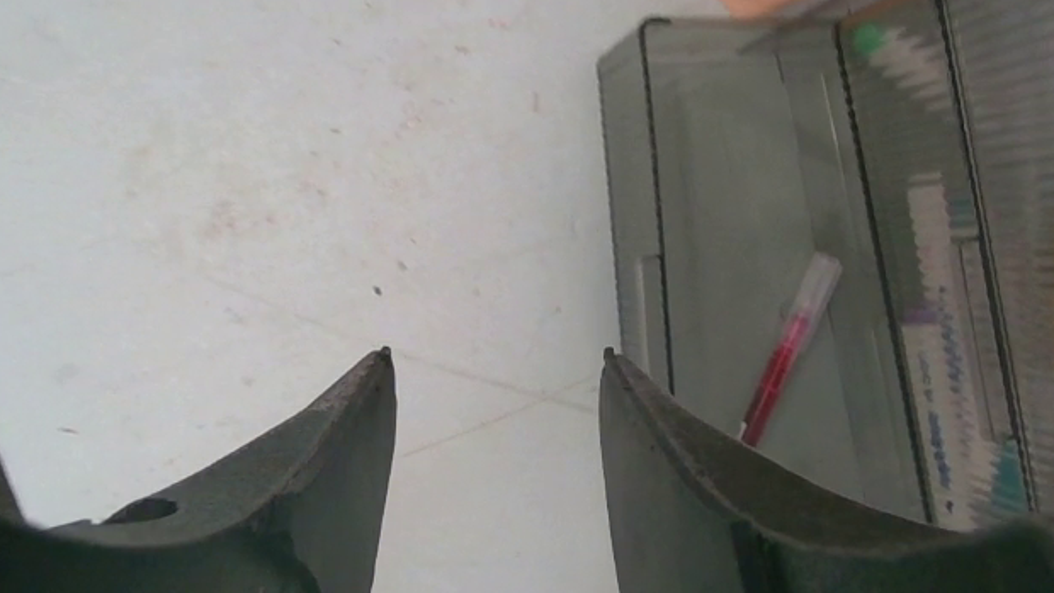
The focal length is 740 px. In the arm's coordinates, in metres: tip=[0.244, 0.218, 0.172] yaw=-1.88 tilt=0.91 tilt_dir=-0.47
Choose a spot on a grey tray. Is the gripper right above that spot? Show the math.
Grey tray: at (704, 199)
Where the gripper would land: (421, 323)
Gap right in the picture ≈ 0.127 m
Gap up in the picture ≈ 0.054 m
Picture right, in the arm's axes = (cos(yaw), sin(yaw)) = (cos(-1.88), sin(-1.88)) = (-0.304, -0.953)
Picture up, in the arm's axes = (-sin(yaw), cos(yaw)) = (0.953, -0.304)
Move = gap right × picture right + gap up × picture up = 0.127 × (-0.304, -0.953) + 0.054 × (0.953, -0.304) = (0.013, -0.137) m
Goal = tip + move = (0.244, 0.218) + (0.013, -0.137) = (0.257, 0.081) m
Length of the move = √(0.013² + (-0.137)²) = 0.138 m
Lined up (within 0.02 m)? 0.138 ≥ 0.02, so no
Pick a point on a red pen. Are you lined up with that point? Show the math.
Red pen: at (791, 349)
Where the gripper would land: (421, 323)
Gap right in the picture ≈ 0.164 m
Gap up in the picture ≈ -0.013 m
Picture right, in the arm's axes = (cos(yaw), sin(yaw)) = (cos(-1.88), sin(-1.88)) = (-0.304, -0.953)
Picture up, in the arm's axes = (-sin(yaw), cos(yaw)) = (0.953, -0.304)
Move = gap right × picture right + gap up × picture up = 0.164 × (-0.304, -0.953) + (-0.013) × (0.953, -0.304) = (-0.062, -0.152) m
Goal = tip + move = (0.244, 0.218) + (-0.062, -0.152) = (0.182, 0.066) m
Length of the move = √((-0.062)² + (-0.152)²) = 0.164 m
Lined up (within 0.02 m)? 0.164 ≥ 0.02, so no
